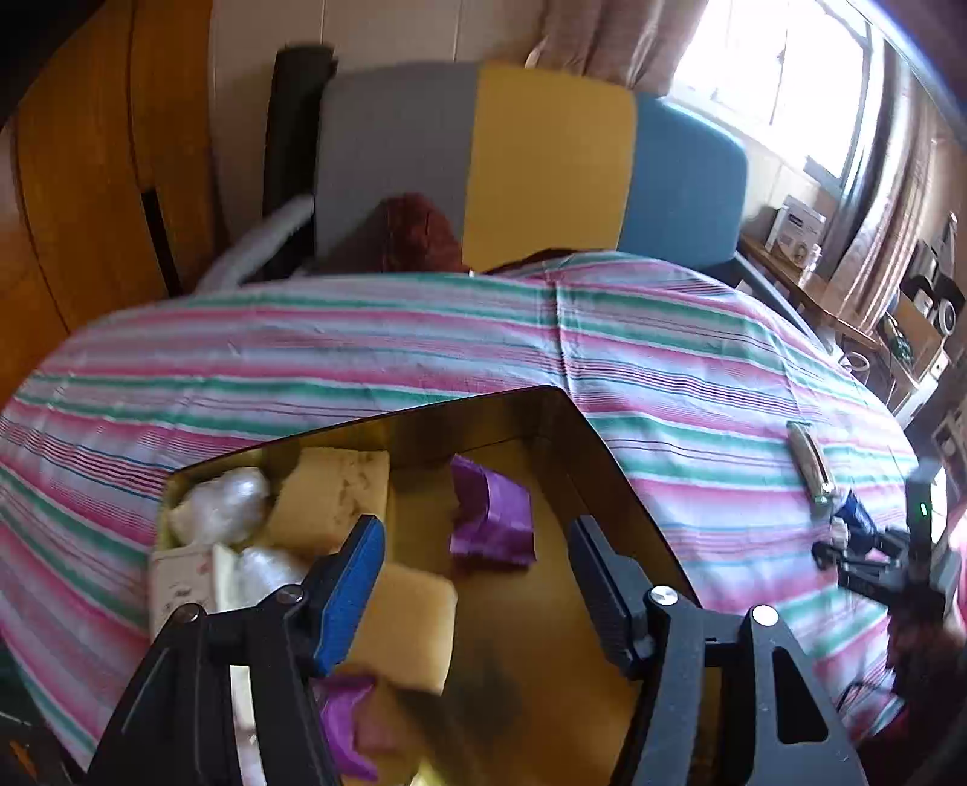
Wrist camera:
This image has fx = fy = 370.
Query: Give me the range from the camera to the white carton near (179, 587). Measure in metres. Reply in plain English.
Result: From where the picture was taken, the white carton near (179, 587) is about 0.131 metres away.
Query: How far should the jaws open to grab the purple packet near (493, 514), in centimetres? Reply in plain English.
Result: Side to side, the width of the purple packet near (493, 514) is about 4.1 centimetres.
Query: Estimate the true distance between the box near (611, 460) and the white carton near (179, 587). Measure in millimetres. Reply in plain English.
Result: The estimated distance from the white carton near (179, 587) to the box near (611, 460) is 249 millimetres.
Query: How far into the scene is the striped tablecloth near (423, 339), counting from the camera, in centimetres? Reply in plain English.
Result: Looking through the camera, the striped tablecloth near (423, 339) is about 34.8 centimetres away.
